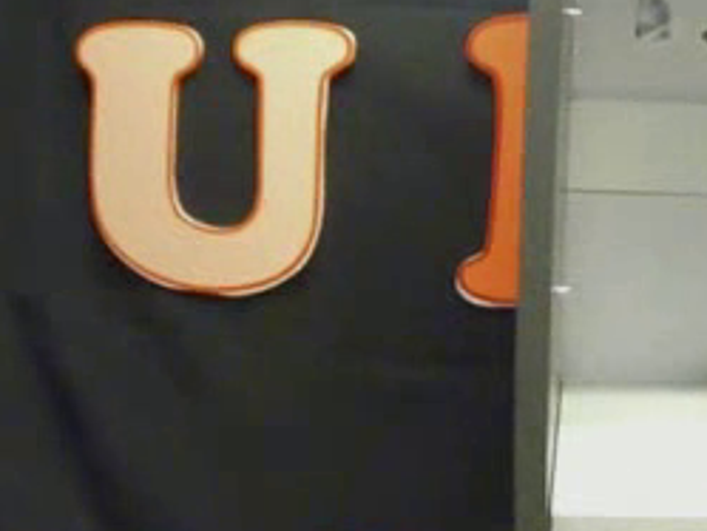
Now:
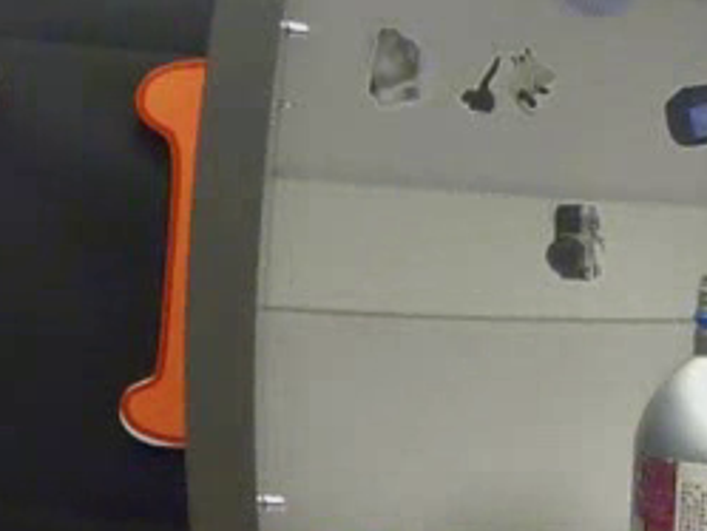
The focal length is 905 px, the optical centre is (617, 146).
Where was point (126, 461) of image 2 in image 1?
[462, 319]
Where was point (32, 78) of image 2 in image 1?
[386, 36]
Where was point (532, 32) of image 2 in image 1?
out of view
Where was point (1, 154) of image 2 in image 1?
[365, 94]
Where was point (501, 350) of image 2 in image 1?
out of view
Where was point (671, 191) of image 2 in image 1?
out of view
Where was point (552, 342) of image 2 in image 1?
out of view
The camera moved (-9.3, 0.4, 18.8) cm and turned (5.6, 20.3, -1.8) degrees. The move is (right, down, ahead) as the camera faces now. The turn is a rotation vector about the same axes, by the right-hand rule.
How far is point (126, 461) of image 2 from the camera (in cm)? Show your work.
Match in image 1: (462, 319)
Lens distortion: too large to triangulate
Depth by eye ≈ 54.9 cm
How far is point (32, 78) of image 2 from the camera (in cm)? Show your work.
Match in image 1: (386, 36)
Lens distortion: too large to triangulate
Depth by eye ≈ 57.6 cm
